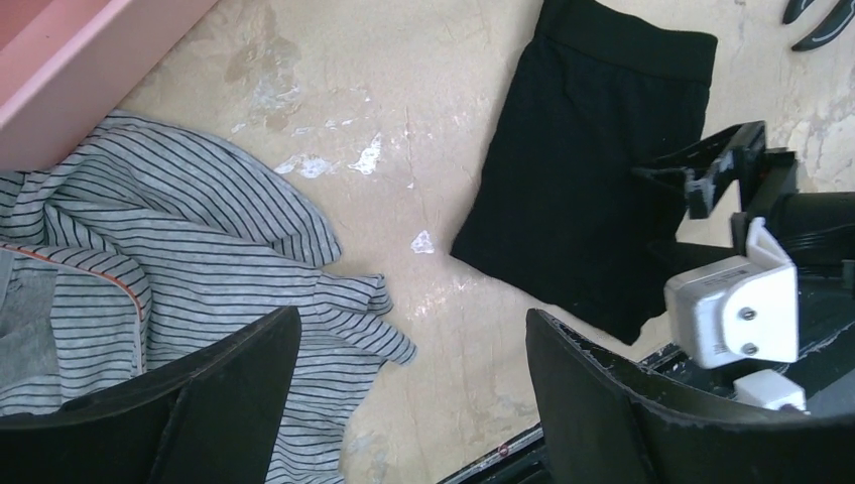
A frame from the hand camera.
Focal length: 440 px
In this image, the pink tray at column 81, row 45 sits on the gripper's left.
Relative to the gripper, the cloth at column 176, row 242 is on the left.
The estimated depth of the pink tray from the camera is 172mm.
The distance from the camera to the cloth at column 176, row 242 is 249mm.
